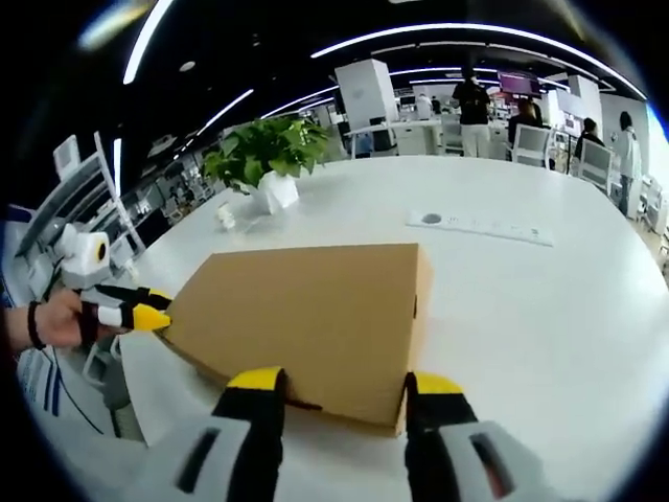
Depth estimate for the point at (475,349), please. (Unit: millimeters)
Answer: 185
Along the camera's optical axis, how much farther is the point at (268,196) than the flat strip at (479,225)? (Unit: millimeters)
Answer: 250
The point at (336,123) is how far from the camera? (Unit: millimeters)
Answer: 4761
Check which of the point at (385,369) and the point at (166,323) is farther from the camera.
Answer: point at (166,323)
